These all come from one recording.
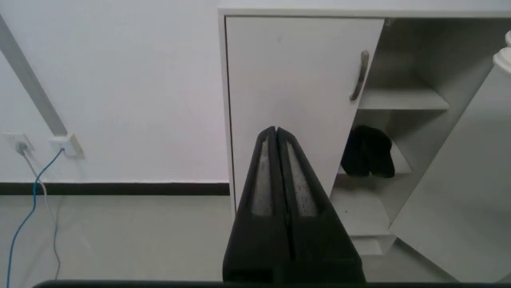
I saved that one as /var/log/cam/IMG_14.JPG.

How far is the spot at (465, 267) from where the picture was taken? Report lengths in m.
0.738 metres

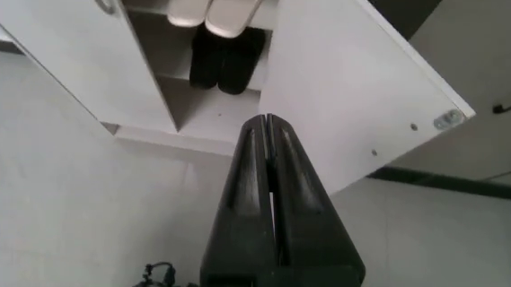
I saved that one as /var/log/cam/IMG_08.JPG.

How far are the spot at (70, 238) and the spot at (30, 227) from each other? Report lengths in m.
0.156 metres

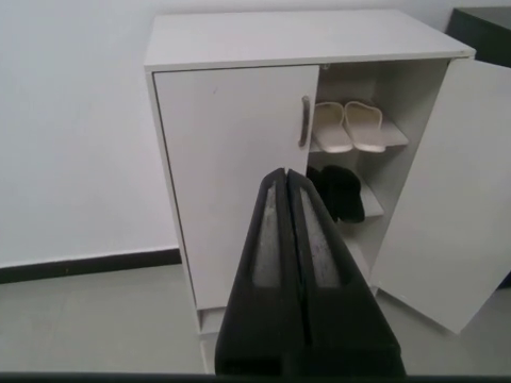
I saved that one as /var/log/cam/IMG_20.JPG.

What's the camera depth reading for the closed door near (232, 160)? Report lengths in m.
0.637 metres

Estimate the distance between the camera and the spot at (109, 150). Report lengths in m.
0.924 metres

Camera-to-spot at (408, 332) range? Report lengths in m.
1.096 metres

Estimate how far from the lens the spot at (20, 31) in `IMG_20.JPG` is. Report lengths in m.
0.718 metres

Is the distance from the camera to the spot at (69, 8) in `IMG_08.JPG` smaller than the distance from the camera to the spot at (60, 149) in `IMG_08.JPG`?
yes

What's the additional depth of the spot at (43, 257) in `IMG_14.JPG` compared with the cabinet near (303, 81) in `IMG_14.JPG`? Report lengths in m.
0.469 metres

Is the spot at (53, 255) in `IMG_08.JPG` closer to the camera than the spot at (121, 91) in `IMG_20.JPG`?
no

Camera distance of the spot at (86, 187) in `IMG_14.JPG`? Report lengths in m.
1.108 metres

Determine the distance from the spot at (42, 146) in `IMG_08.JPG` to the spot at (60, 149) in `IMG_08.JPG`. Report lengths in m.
0.077 metres

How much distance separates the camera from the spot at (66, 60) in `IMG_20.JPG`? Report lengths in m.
0.767 metres

